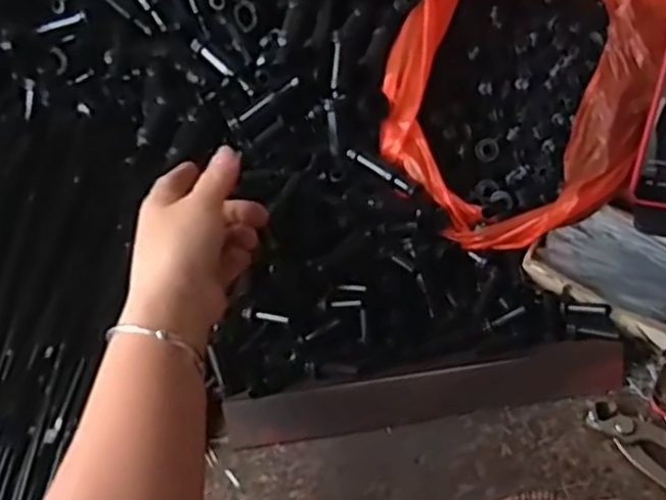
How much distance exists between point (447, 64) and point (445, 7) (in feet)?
0.147

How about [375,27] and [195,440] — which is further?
[375,27]

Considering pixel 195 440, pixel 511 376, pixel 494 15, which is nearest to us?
pixel 195 440

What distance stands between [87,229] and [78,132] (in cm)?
8.7

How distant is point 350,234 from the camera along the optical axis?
54.7cm

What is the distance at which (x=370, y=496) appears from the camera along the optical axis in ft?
1.548

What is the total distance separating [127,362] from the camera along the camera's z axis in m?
0.372

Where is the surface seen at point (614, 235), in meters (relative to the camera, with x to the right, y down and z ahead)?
(0.226, -0.012, 0.539)

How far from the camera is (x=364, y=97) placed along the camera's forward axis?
554 mm

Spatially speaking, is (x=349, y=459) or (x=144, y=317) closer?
(x=144, y=317)

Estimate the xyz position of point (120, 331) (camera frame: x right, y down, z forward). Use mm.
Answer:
(-112, 44, 386)

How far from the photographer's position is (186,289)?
0.405 metres

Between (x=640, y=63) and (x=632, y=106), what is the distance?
0.121 ft

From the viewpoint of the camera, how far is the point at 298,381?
1.643ft

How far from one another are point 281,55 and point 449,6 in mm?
142

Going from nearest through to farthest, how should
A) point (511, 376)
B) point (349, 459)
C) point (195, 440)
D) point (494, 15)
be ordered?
point (195, 440) → point (349, 459) → point (494, 15) → point (511, 376)

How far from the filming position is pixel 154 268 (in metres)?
0.404

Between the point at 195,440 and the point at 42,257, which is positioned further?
the point at 42,257

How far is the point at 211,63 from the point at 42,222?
182mm

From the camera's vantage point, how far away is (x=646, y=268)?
0.524m

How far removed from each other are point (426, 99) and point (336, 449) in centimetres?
28.5

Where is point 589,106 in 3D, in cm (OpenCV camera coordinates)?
(19.5, -10.9, 51.3)

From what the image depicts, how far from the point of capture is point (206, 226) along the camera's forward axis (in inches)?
16.55
